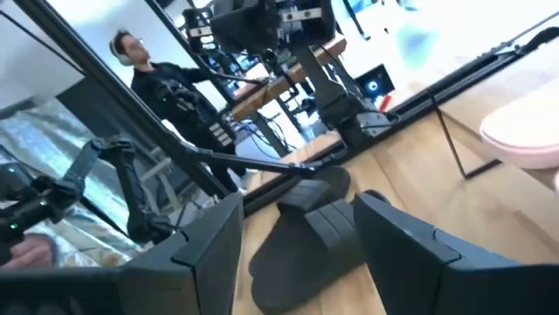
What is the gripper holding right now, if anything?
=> Nothing, it looks empty.
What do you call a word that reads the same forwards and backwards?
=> A word that reads the same in both directions is called a palindrome.
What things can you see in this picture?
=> I can see a pair of black slides, part of something pink, black robot arms, black bars, cables, a desk and a person wearing headphones.
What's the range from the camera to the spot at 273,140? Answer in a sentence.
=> In camera coordinates, the spot at 273,140 has a depth of 6.0 ft.
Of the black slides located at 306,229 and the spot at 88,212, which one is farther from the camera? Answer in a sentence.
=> Between the black slides located at 306,229 and the spot at 88,212, the one that lies farther from the camera is the spot at 88,212.
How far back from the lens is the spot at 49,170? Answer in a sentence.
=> The spot at 49,170 has a depth from the camera of 8.0 ft.
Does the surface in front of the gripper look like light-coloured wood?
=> Yes, it looks like light-coloured wood.
